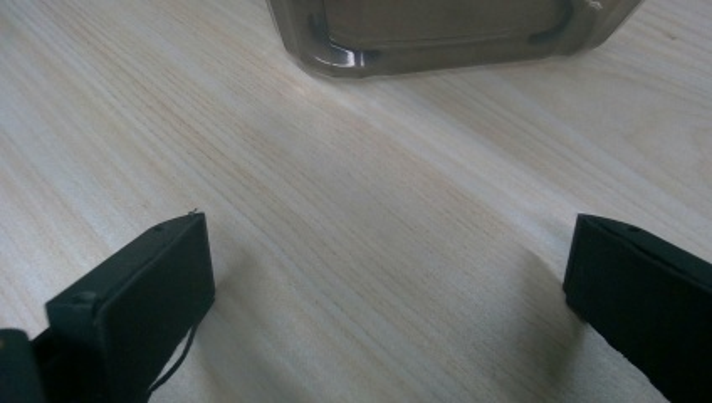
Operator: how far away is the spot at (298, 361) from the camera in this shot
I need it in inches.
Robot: 3.6 in
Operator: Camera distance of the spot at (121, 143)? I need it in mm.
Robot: 120 mm
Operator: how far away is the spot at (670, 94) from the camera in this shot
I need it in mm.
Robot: 128 mm
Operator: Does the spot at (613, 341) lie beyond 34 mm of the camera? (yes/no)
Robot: yes
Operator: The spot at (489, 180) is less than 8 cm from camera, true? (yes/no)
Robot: no
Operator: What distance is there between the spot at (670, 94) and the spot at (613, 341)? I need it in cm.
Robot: 10.5 cm
